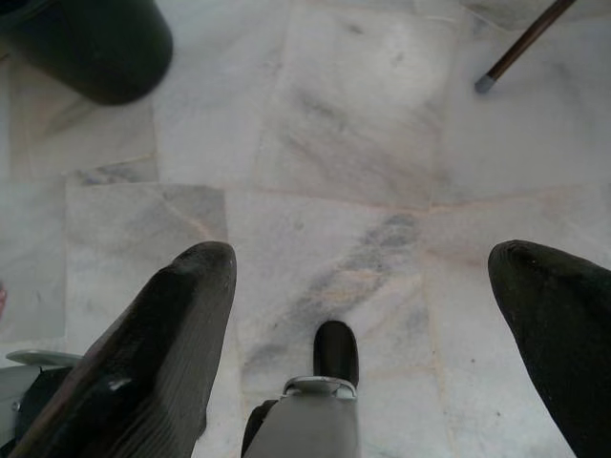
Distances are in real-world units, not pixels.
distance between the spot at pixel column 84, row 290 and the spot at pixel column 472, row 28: 0.87 metres
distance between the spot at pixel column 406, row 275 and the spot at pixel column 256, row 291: 0.26 metres
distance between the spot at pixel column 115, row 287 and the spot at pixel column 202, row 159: 0.29 metres
